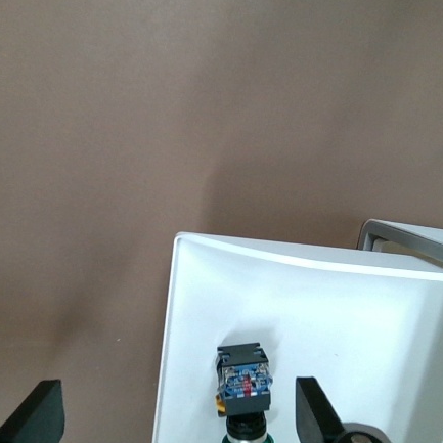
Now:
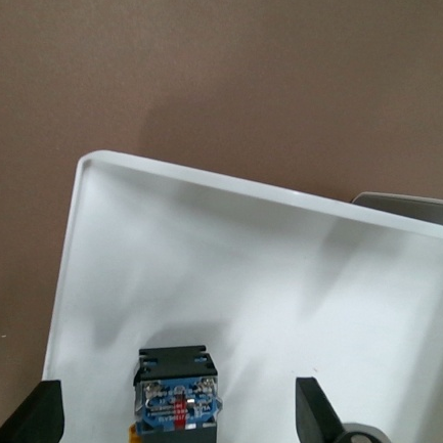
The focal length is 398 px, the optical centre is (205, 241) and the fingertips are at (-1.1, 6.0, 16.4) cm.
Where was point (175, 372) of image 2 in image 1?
[242, 361]
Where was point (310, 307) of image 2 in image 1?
[329, 315]
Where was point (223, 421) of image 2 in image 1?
[274, 389]
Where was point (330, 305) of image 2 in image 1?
[343, 313]
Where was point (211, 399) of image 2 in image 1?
[265, 377]
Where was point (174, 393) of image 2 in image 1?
[242, 374]
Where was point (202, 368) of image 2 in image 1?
[258, 358]
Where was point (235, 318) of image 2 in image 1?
[279, 324]
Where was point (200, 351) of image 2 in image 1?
[256, 346]
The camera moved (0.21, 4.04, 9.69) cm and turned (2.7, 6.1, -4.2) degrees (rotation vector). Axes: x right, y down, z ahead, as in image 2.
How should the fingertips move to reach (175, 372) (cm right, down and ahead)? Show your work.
Match in image 1: (242, 361)
Lens distortion: small, but there's too little parallax to triangulate reliably
Depth by eye ≈ 17.1 cm
Right of the camera = (x - centre x) × depth / focal length = (175 - 205) × 17.1 / 398 = -1.3 cm
Down from the camera = (y - centre y) × depth / focal length = (372 - 241) × 17.1 / 398 = 5.6 cm
From the fingertips = (right, down, depth) - fingertips = (-1.3, 5.6, 17.1) - (-1.1, 6.0, 16.4) = (-0.2, -0.4, 0.7) cm
Would closing now pinch that exact spot? maybe
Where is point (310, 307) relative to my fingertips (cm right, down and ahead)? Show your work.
Match in image 1: (329, 315)
Lens distortion: small
With the camera's turn undone = (329, 315) rotated by (-2.7, -6.1, 4.2) degrees = (279, 340)
Parallax in y = 340 - 307 = 33 px
Pixels from centre = 340 - 241 = 99 px
Depth = (focal length × move down - pixels from centre × move ahead) / parallax = (398 × 4.04 - 99 × 9.69) / 33 = (1607.92 - 959.31) / 33 = 648.61 / 33 = 19.7 cm
Right of the camera = (x - centre x) × depth / focal length = (310 - 205) × 19.7 / 398 = 5.2 cm
Down from the camera = (y - centre y) × depth / focal length = (307 - 241) × 19.7 / 398 = 3.3 cm
From the fingertips = (right, down, depth) - fingertips = (5.2, 3.3, 19.7) - (-1.1, 6.0, 16.4) = (6.3, -2.7, 3.3) cm
Would closing now pinch that exact spot? no
